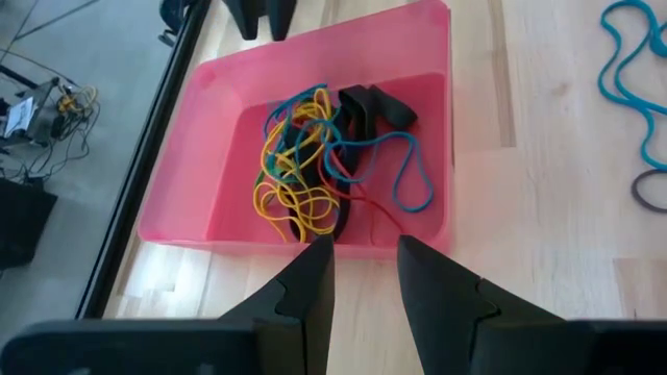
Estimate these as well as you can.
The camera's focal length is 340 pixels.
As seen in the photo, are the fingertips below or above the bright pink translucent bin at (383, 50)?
In the photo, the fingertips are below the bright pink translucent bin at (383, 50).
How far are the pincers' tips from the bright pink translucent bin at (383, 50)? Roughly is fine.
Around 226 mm to the bright pink translucent bin.
